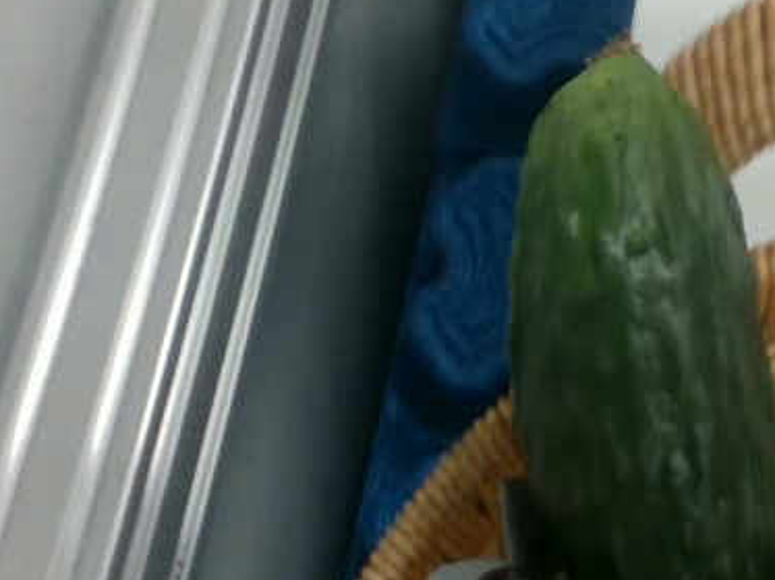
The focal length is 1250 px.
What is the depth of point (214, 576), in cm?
52.3
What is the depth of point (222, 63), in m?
0.462
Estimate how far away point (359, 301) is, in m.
0.647
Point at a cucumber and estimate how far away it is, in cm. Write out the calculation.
Pixel: (645, 396)
Edge pixels: (517, 417), (774, 387)
Size in the image = √((774 − 517)² + (417 − 387)²) = 259 px
Physical size ≈ 3.1 cm
Distance from the camera = focal length × physical size / size in the image = 1250 × 3.1 / 259 = 15.0 cm
